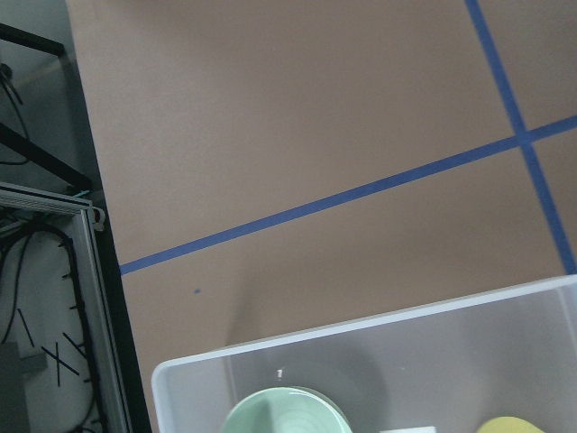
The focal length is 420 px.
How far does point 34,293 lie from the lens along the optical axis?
1.33m

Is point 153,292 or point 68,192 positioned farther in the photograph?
point 68,192

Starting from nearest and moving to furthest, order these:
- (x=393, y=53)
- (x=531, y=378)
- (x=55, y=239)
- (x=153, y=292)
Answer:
(x=531, y=378) → (x=393, y=53) → (x=153, y=292) → (x=55, y=239)

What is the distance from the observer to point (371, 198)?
0.38 metres

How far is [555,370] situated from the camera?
12.94 inches

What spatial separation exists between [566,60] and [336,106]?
0.20 meters

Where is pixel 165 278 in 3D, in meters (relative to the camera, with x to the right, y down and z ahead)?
(-0.124, 0.060, 0.423)

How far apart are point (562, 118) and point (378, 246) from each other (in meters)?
0.18

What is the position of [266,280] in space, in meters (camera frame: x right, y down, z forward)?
(-0.021, 0.059, 0.397)

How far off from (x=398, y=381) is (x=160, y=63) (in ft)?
1.29

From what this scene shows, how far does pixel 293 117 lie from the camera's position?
0.41 meters

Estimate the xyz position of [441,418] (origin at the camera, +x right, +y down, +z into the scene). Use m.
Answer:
(0.126, 0.165, 0.346)

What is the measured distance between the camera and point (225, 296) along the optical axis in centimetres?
40.5

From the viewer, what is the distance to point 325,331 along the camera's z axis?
28.1 cm

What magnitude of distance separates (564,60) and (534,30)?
0.04 meters

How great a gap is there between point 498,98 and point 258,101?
219 mm

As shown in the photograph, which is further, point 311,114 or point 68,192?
point 68,192

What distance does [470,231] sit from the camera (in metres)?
0.36

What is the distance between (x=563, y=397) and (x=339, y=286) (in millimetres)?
194

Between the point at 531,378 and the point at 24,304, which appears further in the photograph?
the point at 24,304

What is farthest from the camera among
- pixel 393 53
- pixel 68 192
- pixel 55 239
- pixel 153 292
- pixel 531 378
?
pixel 68 192

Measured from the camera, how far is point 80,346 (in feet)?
4.14

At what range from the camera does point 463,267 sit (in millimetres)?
355
